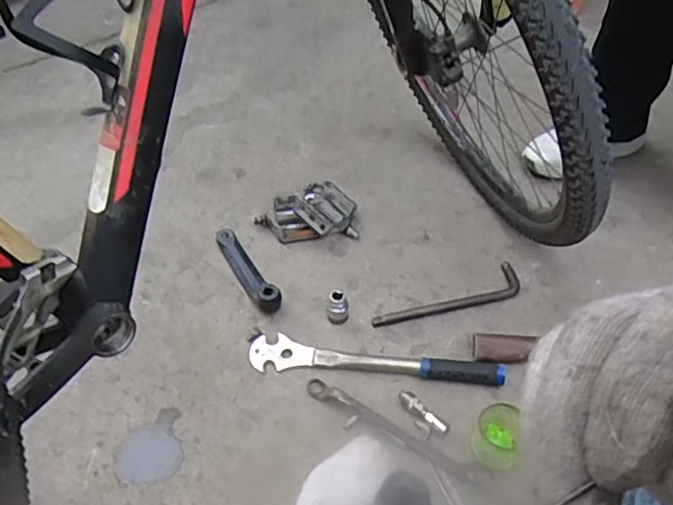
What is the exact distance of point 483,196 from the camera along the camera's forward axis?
3.571 feet

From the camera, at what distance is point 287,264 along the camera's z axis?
98.4cm

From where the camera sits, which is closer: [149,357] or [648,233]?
[149,357]

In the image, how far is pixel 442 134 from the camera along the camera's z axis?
117.3 cm

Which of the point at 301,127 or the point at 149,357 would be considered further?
the point at 301,127

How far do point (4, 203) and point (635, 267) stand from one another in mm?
1120

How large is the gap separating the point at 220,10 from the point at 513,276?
1197 mm

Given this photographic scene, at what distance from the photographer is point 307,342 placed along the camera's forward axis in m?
0.86

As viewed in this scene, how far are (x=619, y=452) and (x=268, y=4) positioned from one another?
1717 millimetres

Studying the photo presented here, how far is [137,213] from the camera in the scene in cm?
50.0

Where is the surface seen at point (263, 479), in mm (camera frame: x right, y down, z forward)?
(-89, 277, 726)

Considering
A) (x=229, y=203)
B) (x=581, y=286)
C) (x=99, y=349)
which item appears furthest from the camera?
(x=229, y=203)

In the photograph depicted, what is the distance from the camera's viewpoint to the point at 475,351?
0.83m

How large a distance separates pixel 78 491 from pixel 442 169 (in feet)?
2.65

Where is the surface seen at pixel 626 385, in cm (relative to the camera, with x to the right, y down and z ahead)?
(7.6, 3.5, 15.6)

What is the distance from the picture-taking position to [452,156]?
1156 millimetres

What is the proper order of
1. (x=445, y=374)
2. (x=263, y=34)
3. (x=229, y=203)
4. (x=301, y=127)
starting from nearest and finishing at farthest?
(x=445, y=374), (x=229, y=203), (x=301, y=127), (x=263, y=34)

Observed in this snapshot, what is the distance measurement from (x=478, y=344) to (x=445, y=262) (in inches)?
7.59

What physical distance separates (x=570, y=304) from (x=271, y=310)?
0.46 meters

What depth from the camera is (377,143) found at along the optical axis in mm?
1221

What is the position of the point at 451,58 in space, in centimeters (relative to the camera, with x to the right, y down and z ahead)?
(14.8, -25.0, 76.6)

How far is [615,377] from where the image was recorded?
0.522ft

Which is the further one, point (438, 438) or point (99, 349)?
point (438, 438)
